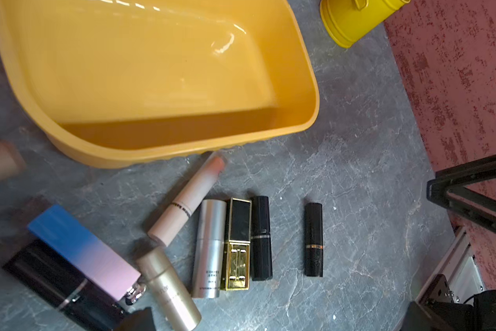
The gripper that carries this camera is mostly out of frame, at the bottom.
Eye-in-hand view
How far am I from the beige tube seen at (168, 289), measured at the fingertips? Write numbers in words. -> thirteen centimetres
